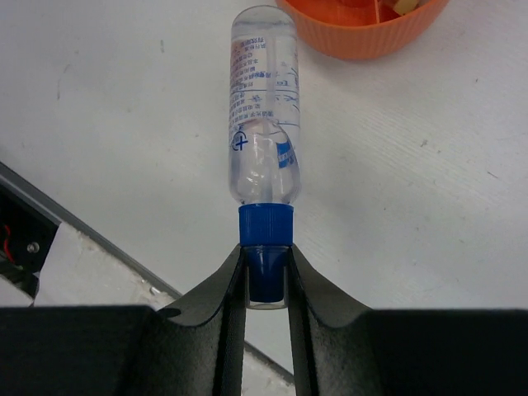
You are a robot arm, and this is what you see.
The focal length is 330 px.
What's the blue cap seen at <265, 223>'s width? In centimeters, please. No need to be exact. 2 cm.
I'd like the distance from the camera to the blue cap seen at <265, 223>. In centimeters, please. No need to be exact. 13 cm.
